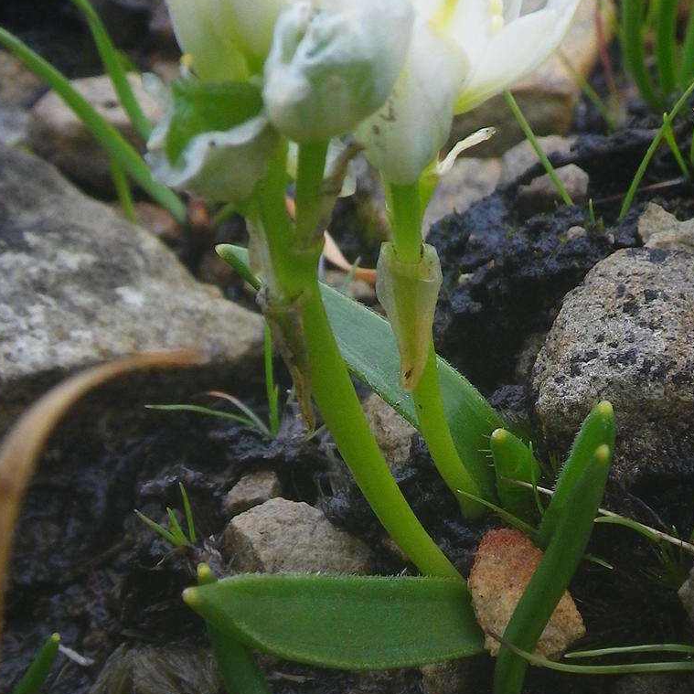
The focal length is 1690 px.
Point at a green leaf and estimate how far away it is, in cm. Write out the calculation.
Location: (347, 617)
Edges: (186, 598), (538, 632)
Span in pixels = √((538 − 186)² + (632 − 598)²) = 354 px
True span ≈ 4.7 cm
Depth = focal length × true span / span in pixels = 1690 × 4.7 / 354 = 22.4 cm
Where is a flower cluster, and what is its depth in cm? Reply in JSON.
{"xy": [318, 19], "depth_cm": 17.5}
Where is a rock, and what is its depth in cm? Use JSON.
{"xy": [663, 362], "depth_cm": 24.0}
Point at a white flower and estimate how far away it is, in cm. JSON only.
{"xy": [445, 23], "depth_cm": 18.8}
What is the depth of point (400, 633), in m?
0.227
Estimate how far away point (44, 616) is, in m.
0.280
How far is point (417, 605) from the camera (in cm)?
23.0
